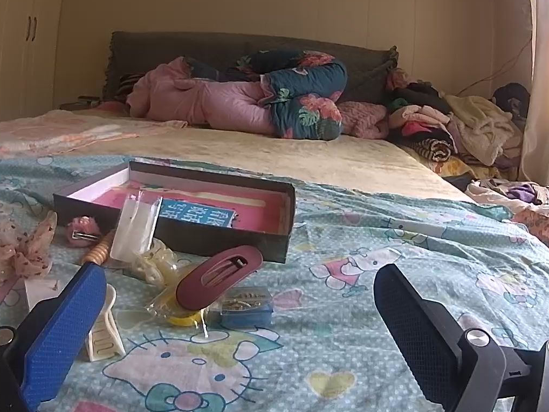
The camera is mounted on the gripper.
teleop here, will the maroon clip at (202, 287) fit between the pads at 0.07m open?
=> Yes
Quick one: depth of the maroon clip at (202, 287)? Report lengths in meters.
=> 0.259m
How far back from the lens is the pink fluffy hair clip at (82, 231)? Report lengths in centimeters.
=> 33.0cm
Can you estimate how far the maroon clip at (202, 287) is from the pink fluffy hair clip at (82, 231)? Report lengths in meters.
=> 0.162m
